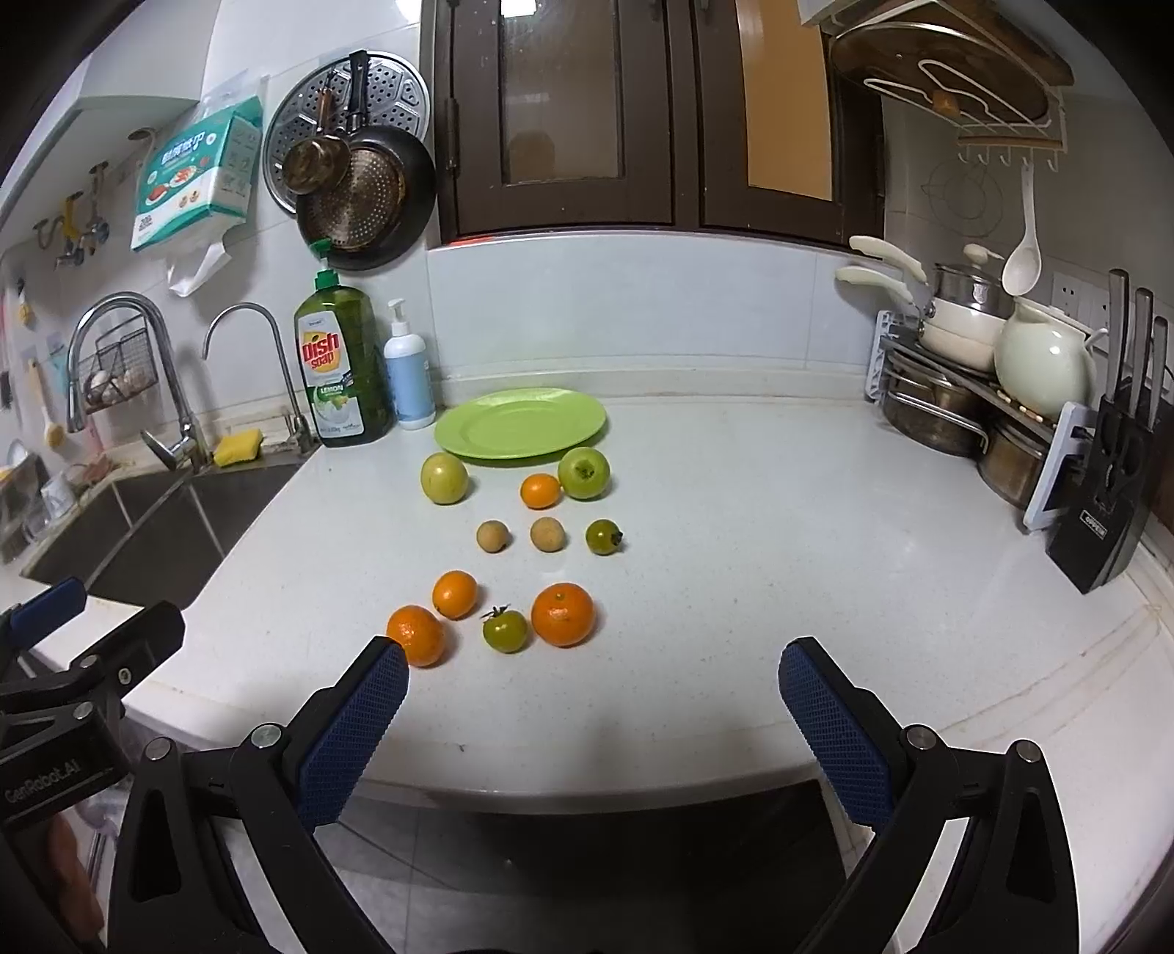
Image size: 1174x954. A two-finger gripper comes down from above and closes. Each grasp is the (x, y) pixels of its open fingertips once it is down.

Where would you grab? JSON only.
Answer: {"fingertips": [[423, 615], [494, 594]]}

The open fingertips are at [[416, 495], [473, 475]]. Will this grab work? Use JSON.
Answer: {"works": true}

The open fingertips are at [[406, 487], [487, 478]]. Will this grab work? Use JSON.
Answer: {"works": true}

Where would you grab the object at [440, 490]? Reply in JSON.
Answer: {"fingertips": [[412, 493], [478, 477]]}

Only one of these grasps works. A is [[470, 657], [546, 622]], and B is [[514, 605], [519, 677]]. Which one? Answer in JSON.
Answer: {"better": "B", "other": "blocked"}

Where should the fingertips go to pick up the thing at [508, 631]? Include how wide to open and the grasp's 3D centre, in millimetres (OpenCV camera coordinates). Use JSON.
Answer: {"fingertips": [[493, 679], [511, 603]], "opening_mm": 68, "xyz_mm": [-61, 91, 293]}

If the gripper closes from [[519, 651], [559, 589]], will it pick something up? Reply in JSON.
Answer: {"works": false, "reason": "blocked"}

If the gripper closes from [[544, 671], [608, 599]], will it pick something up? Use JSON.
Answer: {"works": true}

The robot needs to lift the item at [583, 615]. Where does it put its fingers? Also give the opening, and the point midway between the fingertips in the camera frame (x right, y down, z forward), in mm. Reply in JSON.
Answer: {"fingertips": [[541, 672], [598, 591]], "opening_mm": 81, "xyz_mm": [-14, 84, 297]}

